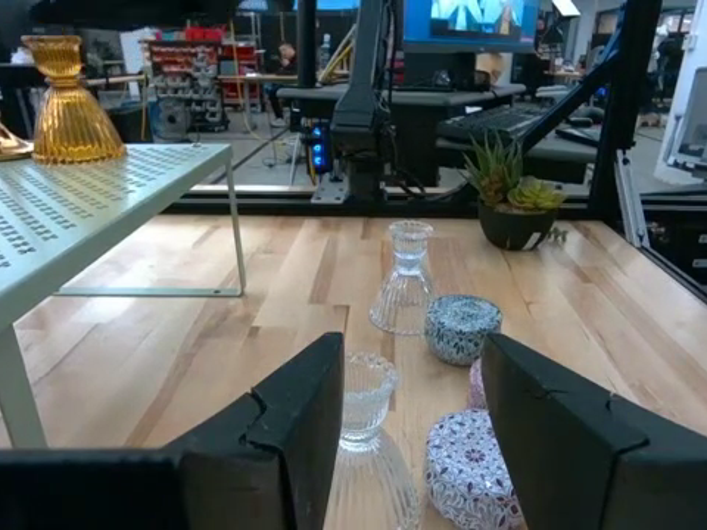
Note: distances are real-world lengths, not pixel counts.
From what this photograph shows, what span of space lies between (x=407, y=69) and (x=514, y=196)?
2.047 ft

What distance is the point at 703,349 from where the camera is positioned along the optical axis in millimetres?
415

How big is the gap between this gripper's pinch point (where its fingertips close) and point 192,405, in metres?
0.27

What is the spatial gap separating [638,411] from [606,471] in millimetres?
13

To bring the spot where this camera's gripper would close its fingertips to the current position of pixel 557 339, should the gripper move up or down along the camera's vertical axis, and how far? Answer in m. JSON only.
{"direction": "down", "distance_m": 0.047}

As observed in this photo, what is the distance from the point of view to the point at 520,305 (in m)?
0.48

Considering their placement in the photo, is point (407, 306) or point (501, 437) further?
point (407, 306)

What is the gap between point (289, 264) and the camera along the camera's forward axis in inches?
22.11

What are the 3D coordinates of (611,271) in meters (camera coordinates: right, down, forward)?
(0.315, 0.008, 0.566)

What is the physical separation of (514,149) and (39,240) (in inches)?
20.88

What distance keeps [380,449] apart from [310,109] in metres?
0.99

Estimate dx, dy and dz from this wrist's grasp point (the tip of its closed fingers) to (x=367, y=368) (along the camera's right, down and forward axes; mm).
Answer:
(-7, 36, 148)

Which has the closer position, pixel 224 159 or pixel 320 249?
pixel 224 159

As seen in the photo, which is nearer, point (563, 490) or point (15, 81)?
point (563, 490)

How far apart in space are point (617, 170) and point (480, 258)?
25.6 cm

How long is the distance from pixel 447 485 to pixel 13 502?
9.58 inches

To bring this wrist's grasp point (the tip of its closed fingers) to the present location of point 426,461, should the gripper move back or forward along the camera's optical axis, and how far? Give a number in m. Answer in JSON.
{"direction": "forward", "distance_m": 0.158}

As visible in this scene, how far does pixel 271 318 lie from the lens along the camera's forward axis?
1.457 feet

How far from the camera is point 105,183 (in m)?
0.31

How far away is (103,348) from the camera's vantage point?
0.39 meters

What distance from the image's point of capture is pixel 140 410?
1.069 feet

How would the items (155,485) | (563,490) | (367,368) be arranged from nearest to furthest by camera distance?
(155,485) → (563,490) → (367,368)

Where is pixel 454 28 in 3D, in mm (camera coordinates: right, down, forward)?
(218, -510, 1021)

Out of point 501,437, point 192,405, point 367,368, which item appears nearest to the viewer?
point 501,437

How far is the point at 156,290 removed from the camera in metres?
0.49

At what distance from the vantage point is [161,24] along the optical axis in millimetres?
387

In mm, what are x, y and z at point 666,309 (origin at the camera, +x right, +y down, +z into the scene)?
(325, 47, 478)
